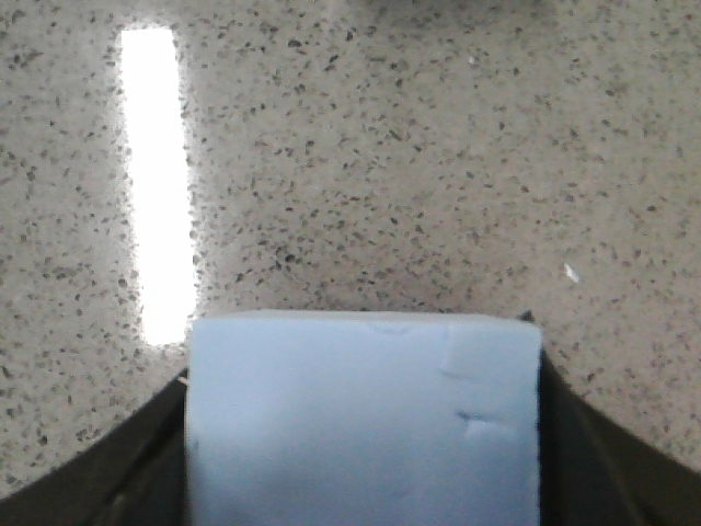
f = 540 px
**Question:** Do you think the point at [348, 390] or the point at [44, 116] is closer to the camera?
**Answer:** point at [348, 390]

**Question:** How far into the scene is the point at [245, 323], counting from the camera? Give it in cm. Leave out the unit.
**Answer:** 9.4

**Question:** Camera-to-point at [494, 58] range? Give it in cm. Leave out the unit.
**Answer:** 18.1

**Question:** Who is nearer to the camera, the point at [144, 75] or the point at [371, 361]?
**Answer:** point at [371, 361]

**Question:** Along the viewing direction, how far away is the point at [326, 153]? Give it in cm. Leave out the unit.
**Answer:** 17.2

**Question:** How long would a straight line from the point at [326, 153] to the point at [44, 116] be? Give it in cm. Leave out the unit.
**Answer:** 8.4

